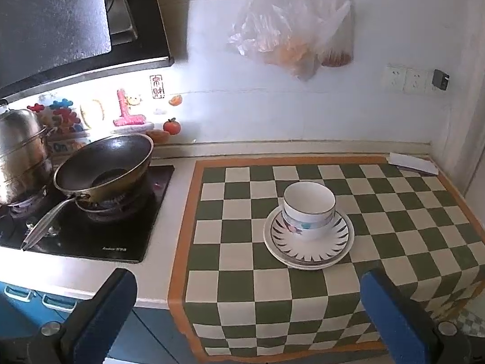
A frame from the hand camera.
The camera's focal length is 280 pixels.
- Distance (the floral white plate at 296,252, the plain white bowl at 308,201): 10.9 cm.
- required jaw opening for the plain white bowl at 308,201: 10.5 cm.
